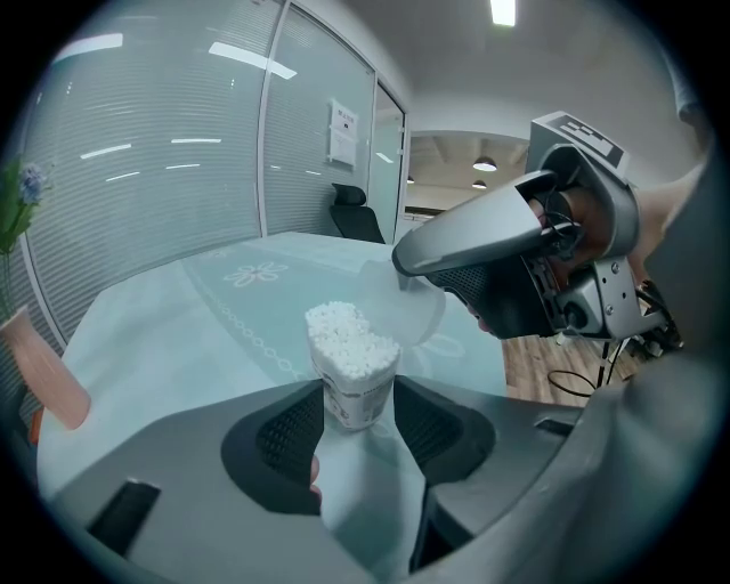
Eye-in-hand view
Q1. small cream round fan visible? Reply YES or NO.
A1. NO

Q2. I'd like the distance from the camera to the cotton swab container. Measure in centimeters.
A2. approximately 9.4 cm

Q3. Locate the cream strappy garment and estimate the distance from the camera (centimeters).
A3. I can't tell, because I don't see any cream strappy garment.

